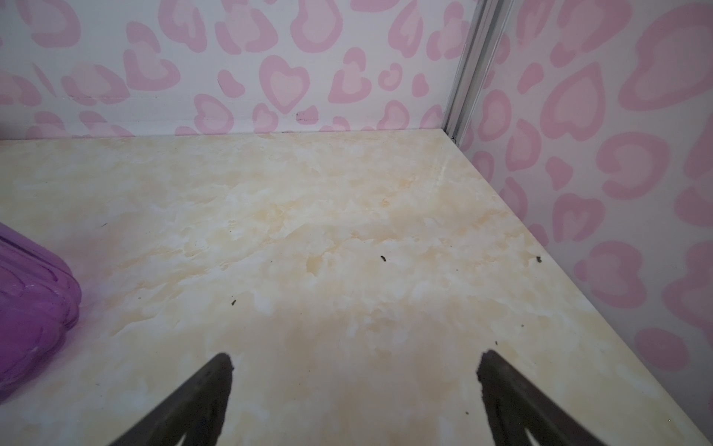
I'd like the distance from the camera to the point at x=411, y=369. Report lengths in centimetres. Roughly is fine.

About 17 centimetres from the camera.

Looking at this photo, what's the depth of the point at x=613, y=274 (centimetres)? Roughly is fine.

Its depth is about 26 centimetres.

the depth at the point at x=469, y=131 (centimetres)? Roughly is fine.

Looks like 44 centimetres.

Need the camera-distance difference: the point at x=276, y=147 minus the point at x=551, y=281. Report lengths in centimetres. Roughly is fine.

About 13 centimetres further away.

